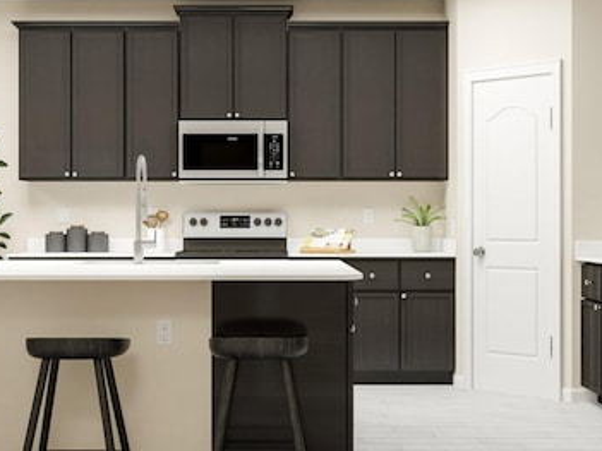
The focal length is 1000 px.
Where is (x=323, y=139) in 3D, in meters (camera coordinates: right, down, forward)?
(0.15, -0.59, 6.84)

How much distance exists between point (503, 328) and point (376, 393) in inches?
35.4

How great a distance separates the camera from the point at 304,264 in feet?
14.8

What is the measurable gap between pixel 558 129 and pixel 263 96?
1.96 metres

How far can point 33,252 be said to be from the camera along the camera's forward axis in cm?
698

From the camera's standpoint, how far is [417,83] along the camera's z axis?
6.83 metres

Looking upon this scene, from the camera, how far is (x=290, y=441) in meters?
4.08

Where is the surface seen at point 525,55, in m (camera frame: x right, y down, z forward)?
(1.39, -1.05, 6.22)

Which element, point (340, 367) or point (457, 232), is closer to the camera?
point (340, 367)

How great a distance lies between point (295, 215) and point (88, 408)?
324 centimetres

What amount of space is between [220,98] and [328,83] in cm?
74

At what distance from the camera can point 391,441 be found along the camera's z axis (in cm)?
487

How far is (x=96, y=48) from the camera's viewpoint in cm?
679

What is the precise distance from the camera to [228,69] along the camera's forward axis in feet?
22.2

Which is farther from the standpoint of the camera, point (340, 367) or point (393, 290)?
point (393, 290)

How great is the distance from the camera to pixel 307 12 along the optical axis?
7.06 meters

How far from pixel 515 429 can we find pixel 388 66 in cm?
275

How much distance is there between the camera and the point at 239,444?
4067 mm

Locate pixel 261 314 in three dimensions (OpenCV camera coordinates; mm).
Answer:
(-163, 367, 4111)

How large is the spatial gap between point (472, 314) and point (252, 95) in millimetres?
2067
